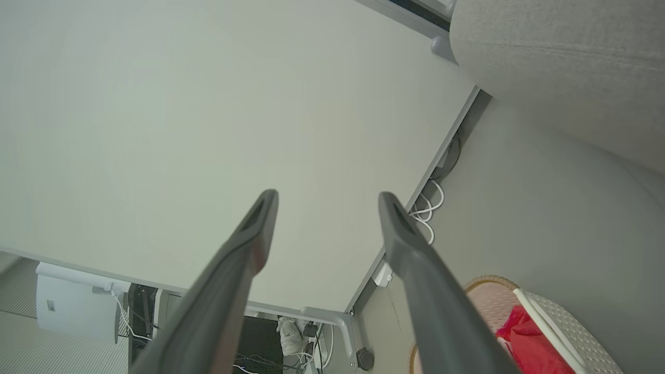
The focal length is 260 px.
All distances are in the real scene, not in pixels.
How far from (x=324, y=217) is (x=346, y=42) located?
464 millimetres

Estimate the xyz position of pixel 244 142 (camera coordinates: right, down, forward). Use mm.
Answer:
(-217, -107, 638)

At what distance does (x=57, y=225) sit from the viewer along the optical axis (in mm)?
679

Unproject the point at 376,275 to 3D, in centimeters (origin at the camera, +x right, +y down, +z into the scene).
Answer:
(16.3, 32.5, 91.6)

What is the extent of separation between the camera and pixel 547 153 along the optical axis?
1.633 ft

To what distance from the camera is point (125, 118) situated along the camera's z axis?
0.579 meters

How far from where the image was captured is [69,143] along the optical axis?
587 millimetres

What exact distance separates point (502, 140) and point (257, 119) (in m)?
0.598

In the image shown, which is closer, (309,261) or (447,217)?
(447,217)

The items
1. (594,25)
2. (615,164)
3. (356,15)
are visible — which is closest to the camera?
(594,25)

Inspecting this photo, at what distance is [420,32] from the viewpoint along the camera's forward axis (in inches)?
22.56

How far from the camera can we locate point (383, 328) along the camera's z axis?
2.744 feet

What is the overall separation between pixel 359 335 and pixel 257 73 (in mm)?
952

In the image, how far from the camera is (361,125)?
2.141 ft

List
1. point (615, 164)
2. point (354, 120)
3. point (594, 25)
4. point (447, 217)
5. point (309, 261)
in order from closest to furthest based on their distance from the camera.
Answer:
1. point (594, 25)
2. point (615, 164)
3. point (354, 120)
4. point (447, 217)
5. point (309, 261)

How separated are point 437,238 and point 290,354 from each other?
106.2 centimetres

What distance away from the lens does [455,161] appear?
2.446ft

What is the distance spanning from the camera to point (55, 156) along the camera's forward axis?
23.44 inches

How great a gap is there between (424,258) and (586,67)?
0.697 ft

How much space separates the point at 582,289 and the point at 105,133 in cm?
100.1

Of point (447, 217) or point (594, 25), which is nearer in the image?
point (594, 25)

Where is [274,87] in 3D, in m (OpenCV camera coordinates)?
(-0.132, -0.228, 0.587)

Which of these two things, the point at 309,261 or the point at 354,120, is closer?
the point at 354,120
